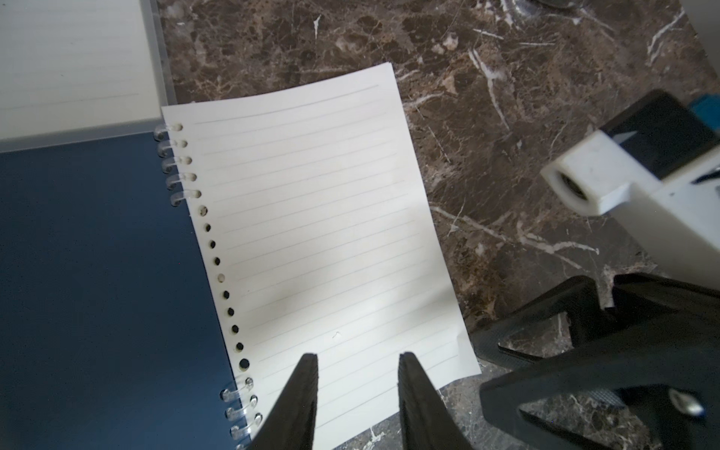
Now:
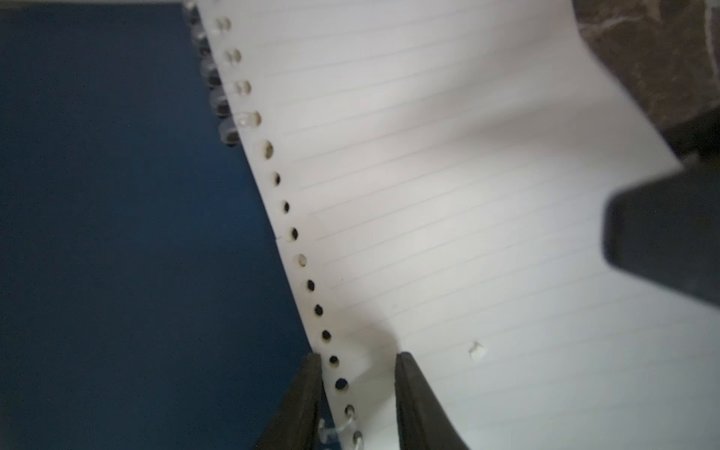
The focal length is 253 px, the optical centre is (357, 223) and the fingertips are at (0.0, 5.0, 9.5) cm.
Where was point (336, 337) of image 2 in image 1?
[241, 330]
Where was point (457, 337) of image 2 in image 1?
[324, 328]
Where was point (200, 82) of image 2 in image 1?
[161, 171]
